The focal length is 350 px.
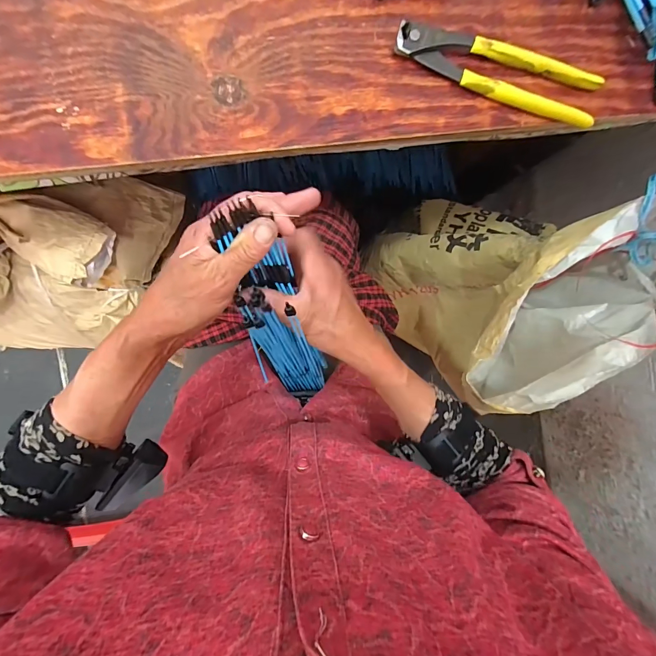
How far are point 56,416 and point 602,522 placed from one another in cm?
128.3

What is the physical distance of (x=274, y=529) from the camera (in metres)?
0.225

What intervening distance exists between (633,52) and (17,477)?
68.4 centimetres

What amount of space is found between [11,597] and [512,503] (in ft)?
1.137

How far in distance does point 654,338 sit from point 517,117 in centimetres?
35.2

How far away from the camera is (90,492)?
30.9 cm

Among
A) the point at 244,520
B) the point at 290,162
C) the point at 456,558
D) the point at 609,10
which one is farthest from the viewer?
the point at 290,162

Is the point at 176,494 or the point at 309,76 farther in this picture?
the point at 309,76

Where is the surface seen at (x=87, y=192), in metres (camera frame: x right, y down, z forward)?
(-0.408, -0.229, 0.591)

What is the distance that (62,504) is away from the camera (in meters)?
0.282

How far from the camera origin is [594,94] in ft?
1.162

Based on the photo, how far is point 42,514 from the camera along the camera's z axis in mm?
271

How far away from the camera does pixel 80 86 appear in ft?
1.049

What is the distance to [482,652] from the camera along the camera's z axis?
158mm

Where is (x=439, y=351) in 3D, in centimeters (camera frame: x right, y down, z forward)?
(27.2, 5.7, 85.1)

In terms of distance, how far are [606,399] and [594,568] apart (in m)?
0.824

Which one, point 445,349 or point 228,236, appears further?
point 445,349

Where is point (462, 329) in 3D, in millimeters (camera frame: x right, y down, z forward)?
(301, 2, 778)

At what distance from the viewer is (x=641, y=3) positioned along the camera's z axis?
1.070 ft

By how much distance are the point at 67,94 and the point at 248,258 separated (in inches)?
9.81

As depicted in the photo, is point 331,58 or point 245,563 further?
point 331,58

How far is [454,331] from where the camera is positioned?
0.804 metres

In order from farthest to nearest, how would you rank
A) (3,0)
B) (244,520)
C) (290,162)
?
(290,162) → (3,0) → (244,520)
